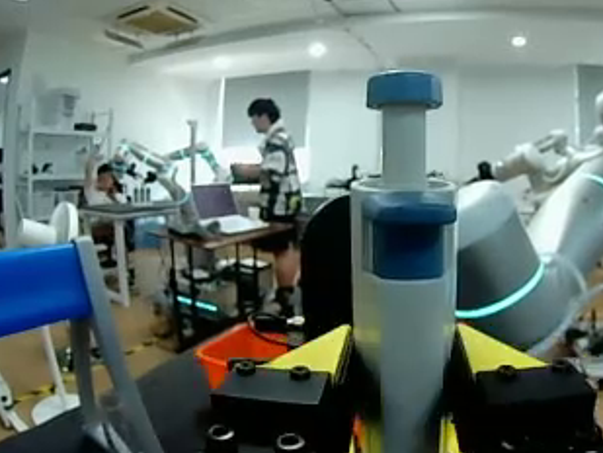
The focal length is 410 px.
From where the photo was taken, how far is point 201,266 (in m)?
3.187

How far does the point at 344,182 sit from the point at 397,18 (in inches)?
76.96

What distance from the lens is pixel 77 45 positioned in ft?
13.834

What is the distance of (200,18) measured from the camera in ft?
12.598

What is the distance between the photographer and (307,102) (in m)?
5.724

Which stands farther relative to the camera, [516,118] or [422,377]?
[516,118]

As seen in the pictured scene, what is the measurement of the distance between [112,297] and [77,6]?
8.845ft

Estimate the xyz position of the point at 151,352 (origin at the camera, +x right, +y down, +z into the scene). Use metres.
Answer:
(-0.953, 0.778, 2.369)

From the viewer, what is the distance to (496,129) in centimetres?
458.9

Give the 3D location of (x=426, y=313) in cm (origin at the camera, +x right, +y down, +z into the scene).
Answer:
(2.7, 2.0, 8.7)

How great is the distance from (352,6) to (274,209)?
2.160 m

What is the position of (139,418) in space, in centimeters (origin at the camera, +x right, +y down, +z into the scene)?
(-18.0, 20.3, 38.3)

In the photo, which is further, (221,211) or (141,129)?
(141,129)

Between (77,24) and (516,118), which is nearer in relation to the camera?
(77,24)

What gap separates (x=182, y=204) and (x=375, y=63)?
3.411 meters

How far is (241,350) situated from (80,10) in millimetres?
4110

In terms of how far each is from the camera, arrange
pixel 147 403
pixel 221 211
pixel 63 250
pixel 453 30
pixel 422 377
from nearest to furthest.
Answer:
pixel 422 377
pixel 63 250
pixel 147 403
pixel 221 211
pixel 453 30

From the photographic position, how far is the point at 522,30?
3.287 m

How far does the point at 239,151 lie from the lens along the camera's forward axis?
6322mm

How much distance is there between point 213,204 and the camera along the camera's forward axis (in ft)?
8.112

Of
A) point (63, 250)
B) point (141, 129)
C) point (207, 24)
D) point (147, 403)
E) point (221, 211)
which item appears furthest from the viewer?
point (141, 129)

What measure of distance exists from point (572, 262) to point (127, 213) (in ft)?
10.382

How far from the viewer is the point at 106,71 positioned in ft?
15.368
